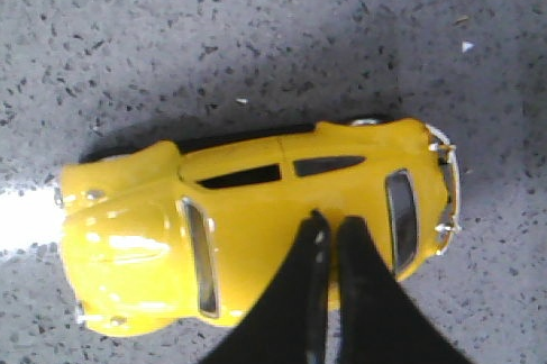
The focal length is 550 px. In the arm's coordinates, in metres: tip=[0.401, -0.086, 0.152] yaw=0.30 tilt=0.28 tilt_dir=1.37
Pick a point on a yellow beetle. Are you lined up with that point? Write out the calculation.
Yellow beetle: at (267, 209)
Spot straight below the gripper: (303, 192)
Error right in the image ≈ -0.012 m
Error up in the image ≈ 0.008 m (measured in the arm's xy plane; from this camera angle, the point appears below the landing spot)
Image right, in the arm's axes = (cos(yaw), sin(yaw)) = (cos(0.30), sin(0.30)) = (0.955, 0.296)
Image up, in the arm's axes = (-sin(yaw), cos(yaw)) = (-0.296, 0.955)
Move = error right · image right + error up · image up = -0.012 · (0.955, 0.296) + 0.008 · (-0.296, 0.955) = (-0.014, 0.004) m
Goal = tip + move = (0.401, -0.086) + (-0.014, 0.004) = (0.387, -0.082) m
Distance to move = √((-0.014)² + 0.004²) = 0.015 m
Lined up (within 0.02 m)? 0.015 < 0.02, so yes
